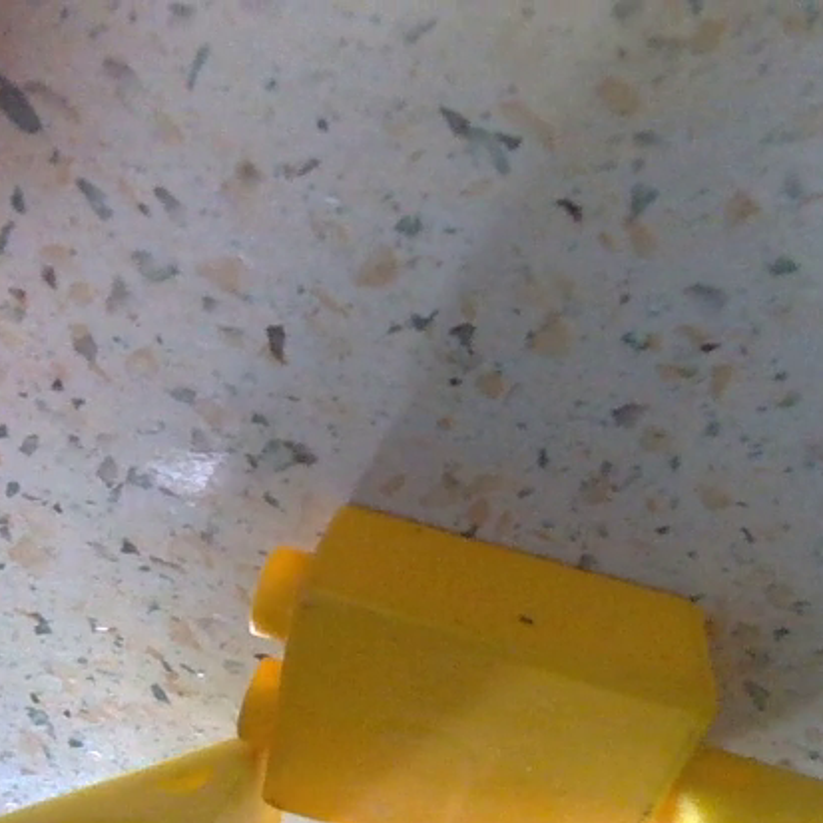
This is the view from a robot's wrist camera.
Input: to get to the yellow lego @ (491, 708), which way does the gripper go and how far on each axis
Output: 0.4 cm right, then 2.1 cm up, then 1.1 cm back
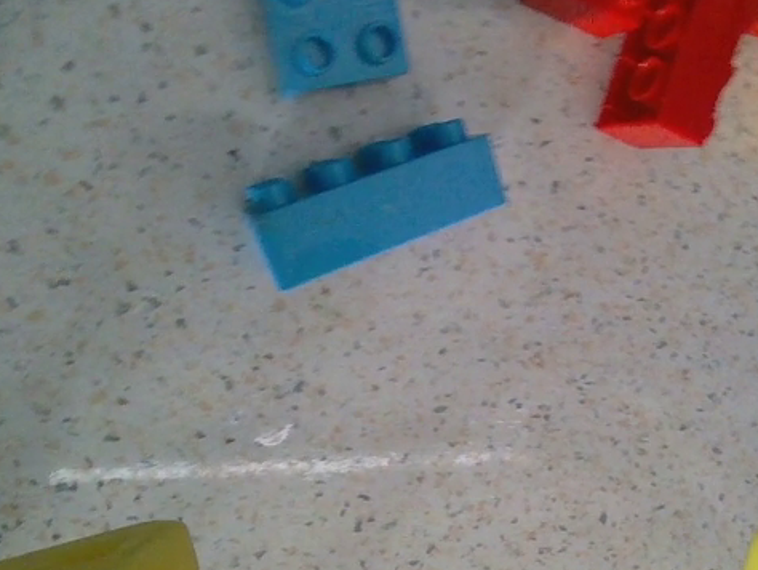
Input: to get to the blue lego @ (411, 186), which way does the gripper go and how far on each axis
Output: 1.4 cm left, then 3.5 cm up, then 8.6 cm forward
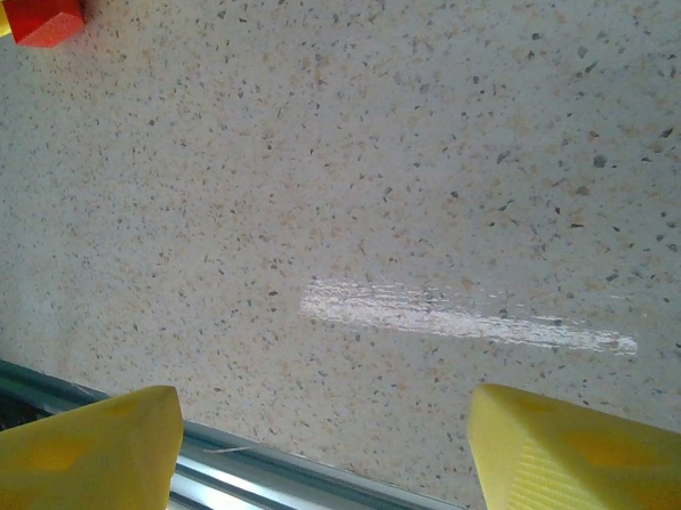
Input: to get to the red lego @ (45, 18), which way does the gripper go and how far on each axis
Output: 14.1 cm left, then 7.4 cm up, then 18.4 cm forward
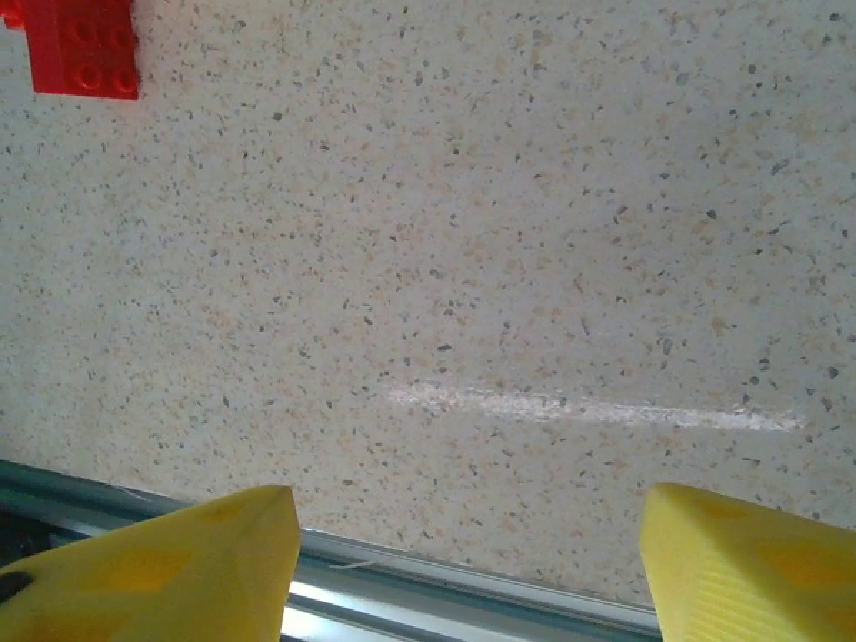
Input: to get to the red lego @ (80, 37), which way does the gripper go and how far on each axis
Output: 14.9 cm left, then 7.0 cm up, then 16.9 cm forward
